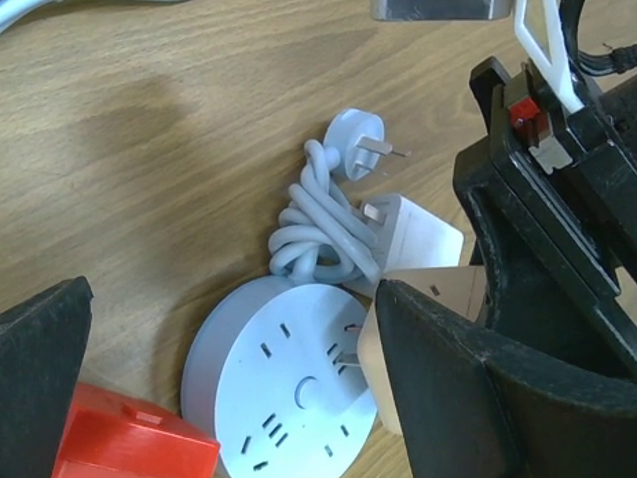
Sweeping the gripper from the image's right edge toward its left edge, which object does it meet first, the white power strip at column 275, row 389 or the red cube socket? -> the white power strip
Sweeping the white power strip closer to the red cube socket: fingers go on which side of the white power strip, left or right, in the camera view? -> right
